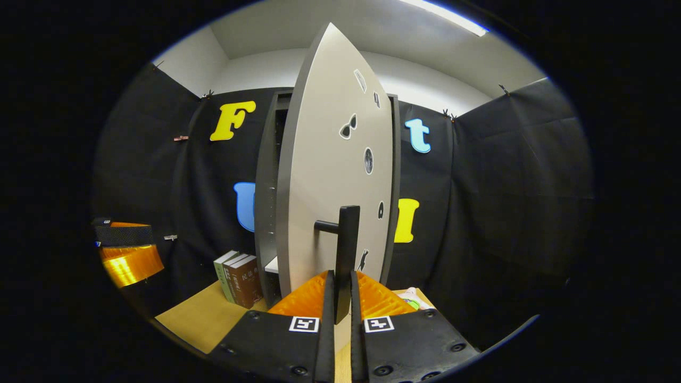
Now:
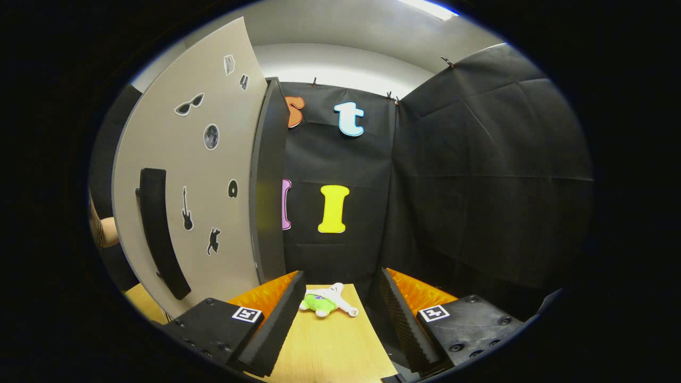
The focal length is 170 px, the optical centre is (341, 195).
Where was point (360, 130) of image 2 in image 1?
[428, 147]
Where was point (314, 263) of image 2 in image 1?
hidden
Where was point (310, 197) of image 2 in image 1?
hidden
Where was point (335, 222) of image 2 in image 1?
[406, 232]
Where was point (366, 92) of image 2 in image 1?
[427, 109]
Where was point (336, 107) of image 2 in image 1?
[407, 123]
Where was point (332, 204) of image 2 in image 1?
[405, 216]
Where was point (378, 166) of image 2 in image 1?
[441, 181]
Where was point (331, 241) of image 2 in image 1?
[399, 251]
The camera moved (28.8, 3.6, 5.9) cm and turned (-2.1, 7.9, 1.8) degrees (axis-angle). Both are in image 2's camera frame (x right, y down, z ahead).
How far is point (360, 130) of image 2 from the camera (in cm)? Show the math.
Same point in image 1: (428, 147)
Lens distortion: too large to triangulate
Estimated depth ≈ 94.1 cm
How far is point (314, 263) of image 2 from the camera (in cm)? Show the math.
Same point in image 1: hidden, so can't triangulate
Estimated depth ≈ 94.1 cm
